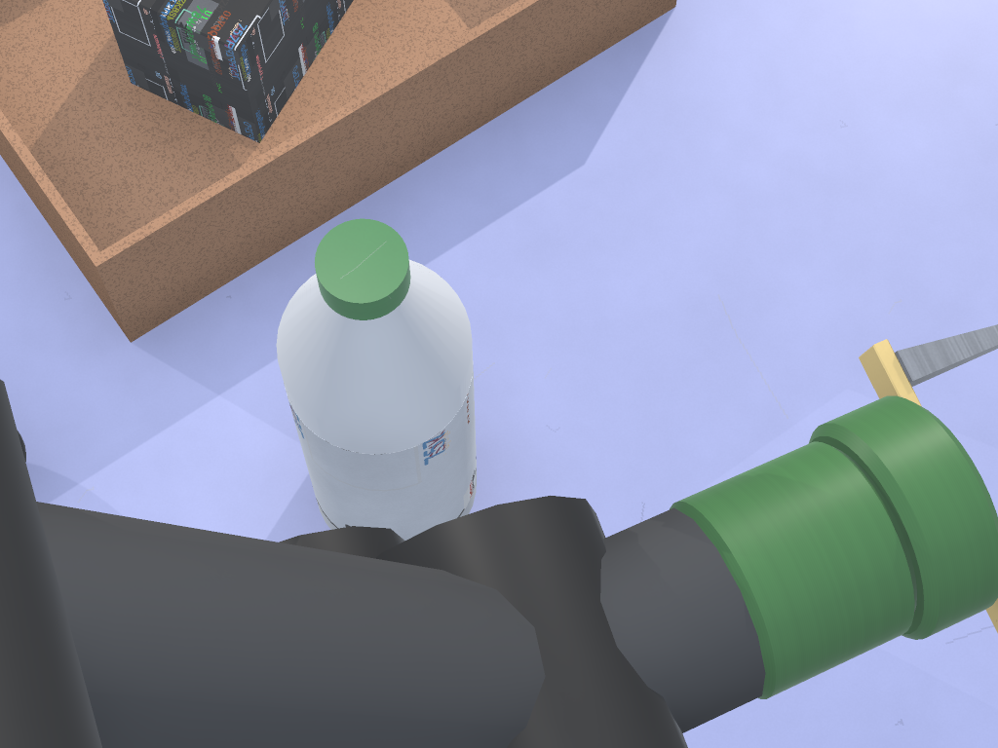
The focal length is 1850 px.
Relative to the camera, is the spot at [628, 349] nearer than the bottle at [381, 384]?
Answer: no
Which of the two, the spot at [18, 697] or the spot at [379, 523], is further from the camera?
Answer: the spot at [379, 523]
Tell me how far into the scene the spot at [145, 514] sits, measured from the camera.
Answer: 77.5 centimeters
Between the spot at [633, 375] and the bottle at [381, 384], what's the distance?
Answer: 20.6 centimeters
Say the depth of the spot at [164, 256].
Answer: 76.3 centimeters
